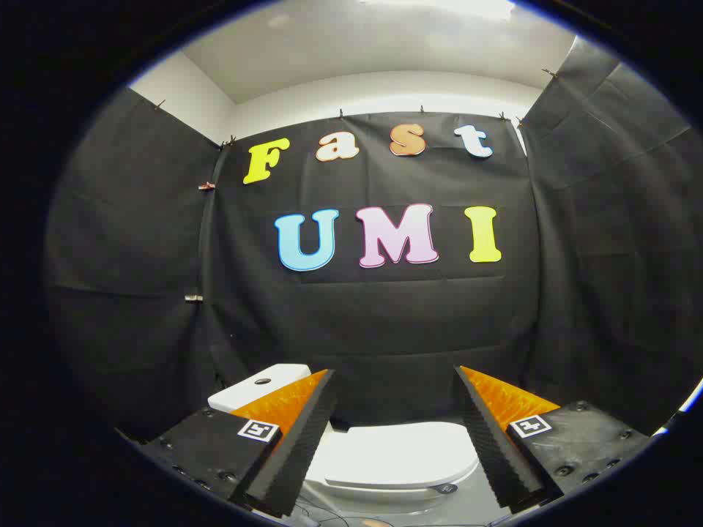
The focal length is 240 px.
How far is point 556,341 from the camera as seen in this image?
0.693m

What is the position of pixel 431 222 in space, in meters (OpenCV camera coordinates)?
(0.352, -0.216, 1.015)

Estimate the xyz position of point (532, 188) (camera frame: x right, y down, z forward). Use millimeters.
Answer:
(906, -470, 922)

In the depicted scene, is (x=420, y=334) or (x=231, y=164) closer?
(x=420, y=334)

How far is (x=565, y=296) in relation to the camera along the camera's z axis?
690 mm

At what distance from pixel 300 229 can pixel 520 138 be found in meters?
1.406

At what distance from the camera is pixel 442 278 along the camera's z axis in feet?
3.106

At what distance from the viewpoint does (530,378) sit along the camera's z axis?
785 millimetres

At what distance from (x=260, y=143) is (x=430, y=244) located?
132.1 cm

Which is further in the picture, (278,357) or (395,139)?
(395,139)

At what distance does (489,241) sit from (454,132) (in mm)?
818

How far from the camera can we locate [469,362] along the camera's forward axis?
0.856 meters

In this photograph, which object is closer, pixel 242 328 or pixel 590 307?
pixel 590 307

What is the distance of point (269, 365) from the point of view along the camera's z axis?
3.302 ft

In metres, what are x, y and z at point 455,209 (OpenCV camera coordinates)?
(0.471, -0.293, 1.007)

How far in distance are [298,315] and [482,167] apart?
1248 millimetres

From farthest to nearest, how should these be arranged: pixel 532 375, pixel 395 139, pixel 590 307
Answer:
pixel 395 139 → pixel 532 375 → pixel 590 307

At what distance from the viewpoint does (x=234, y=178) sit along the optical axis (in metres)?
1.272

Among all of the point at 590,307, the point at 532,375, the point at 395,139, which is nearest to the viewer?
the point at 590,307

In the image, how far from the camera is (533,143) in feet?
2.839

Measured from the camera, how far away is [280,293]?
3.429 ft

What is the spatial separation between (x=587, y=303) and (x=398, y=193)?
101.0 cm

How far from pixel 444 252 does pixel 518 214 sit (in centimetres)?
45.0
